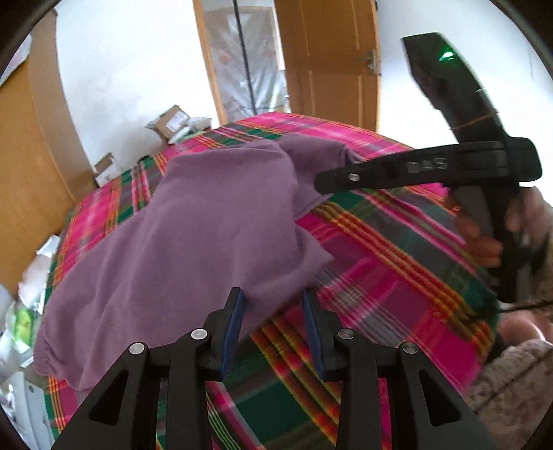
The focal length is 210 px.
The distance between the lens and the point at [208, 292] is 15.1 cm.
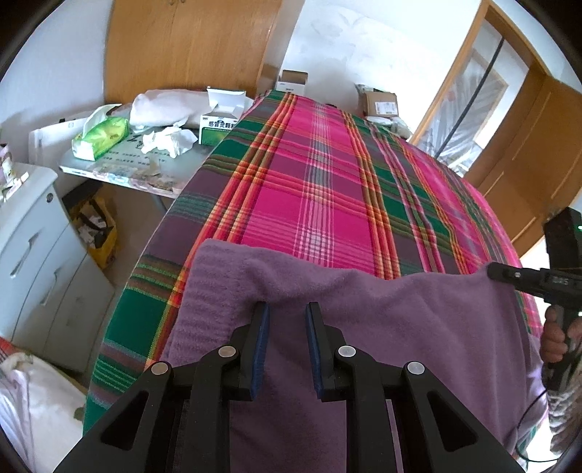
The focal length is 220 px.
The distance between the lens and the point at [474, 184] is 142.8 cm.
